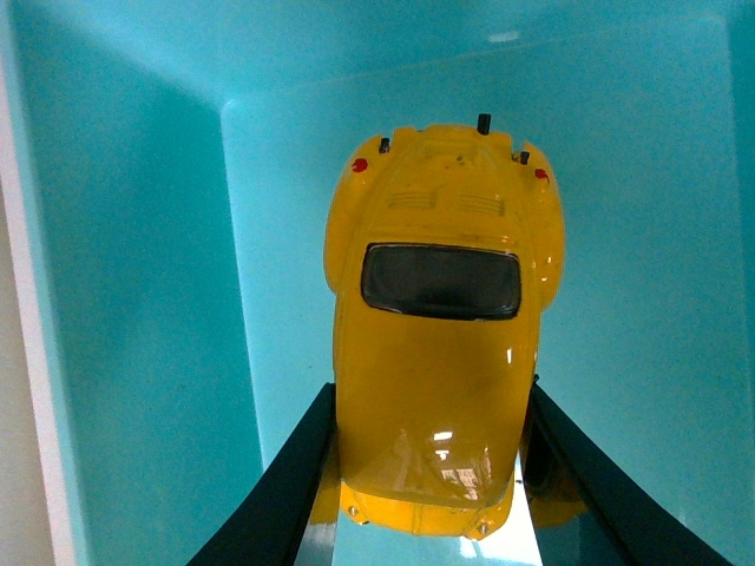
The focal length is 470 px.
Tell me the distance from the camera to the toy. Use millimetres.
79 mm
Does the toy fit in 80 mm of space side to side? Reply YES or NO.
YES
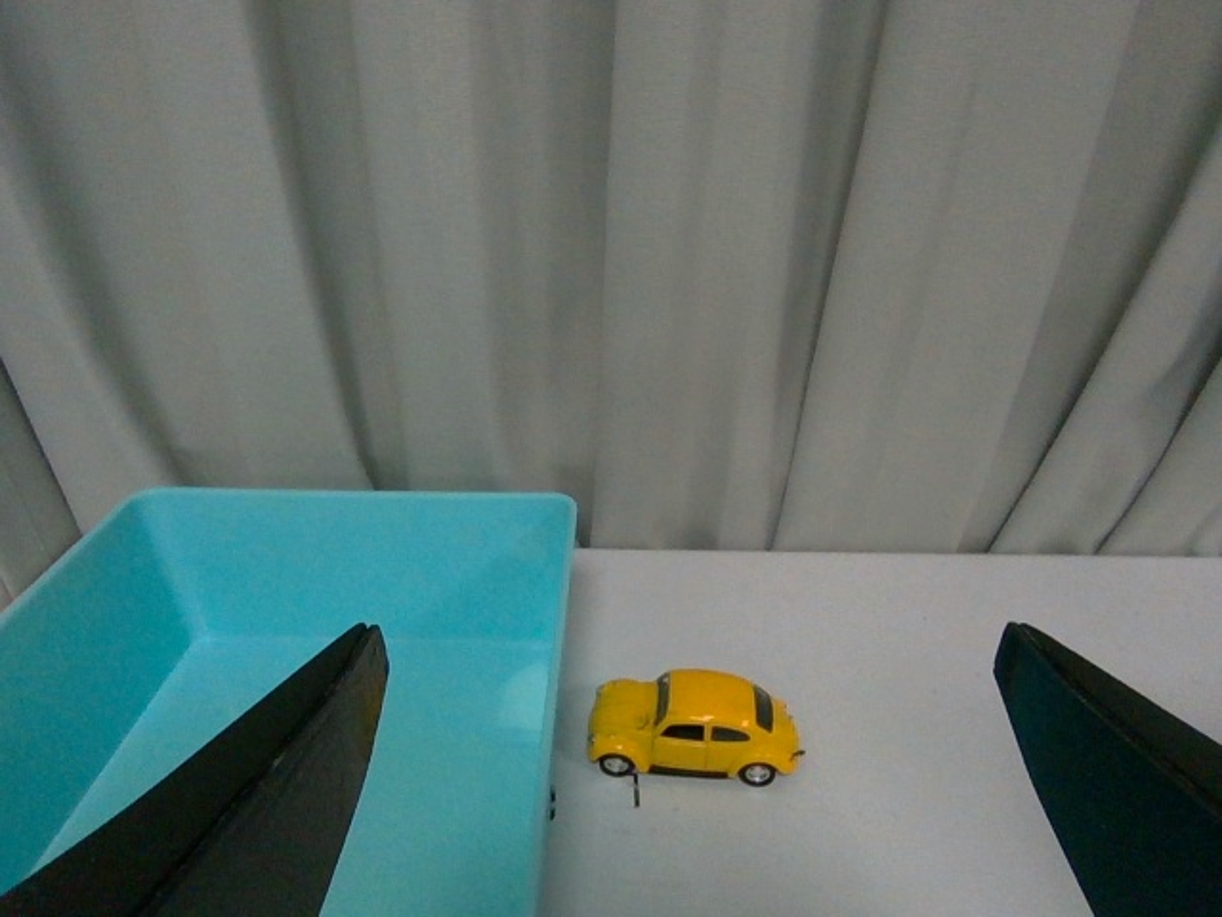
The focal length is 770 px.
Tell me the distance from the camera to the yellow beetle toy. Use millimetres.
364 mm
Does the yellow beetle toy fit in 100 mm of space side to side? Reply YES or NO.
YES
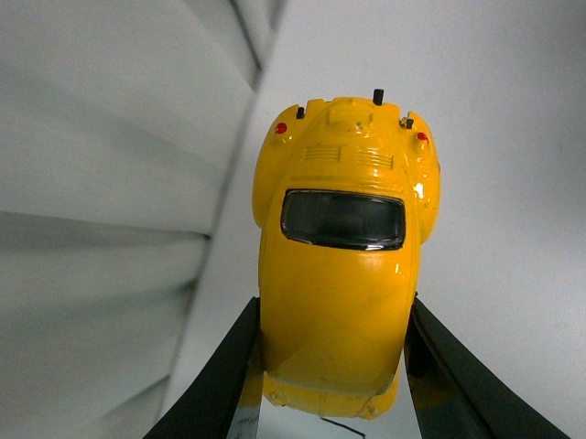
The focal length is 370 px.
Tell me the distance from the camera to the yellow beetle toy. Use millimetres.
78 mm
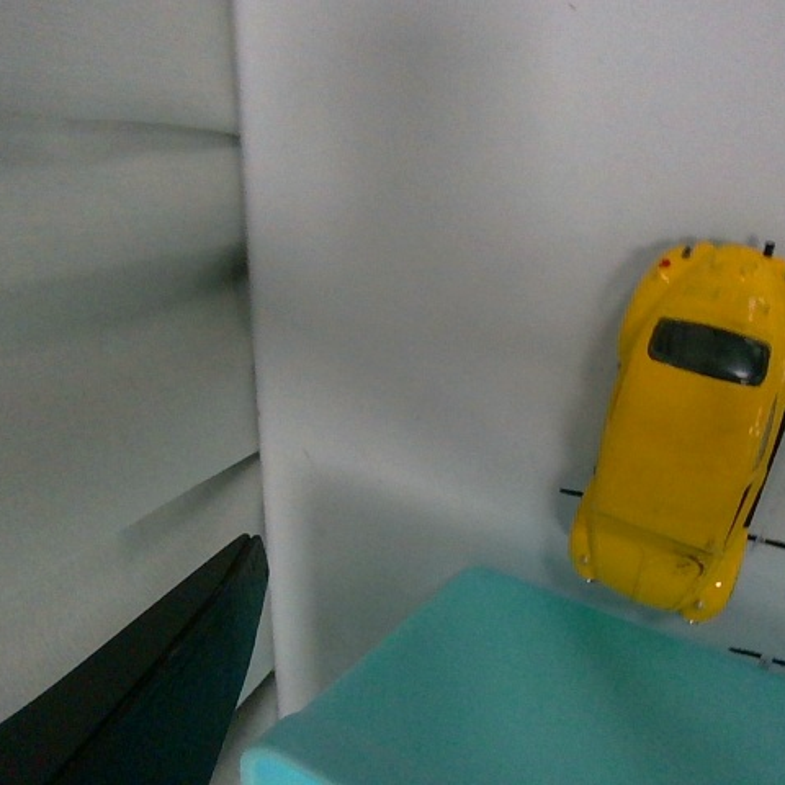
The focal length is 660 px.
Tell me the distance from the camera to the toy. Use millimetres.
154 mm
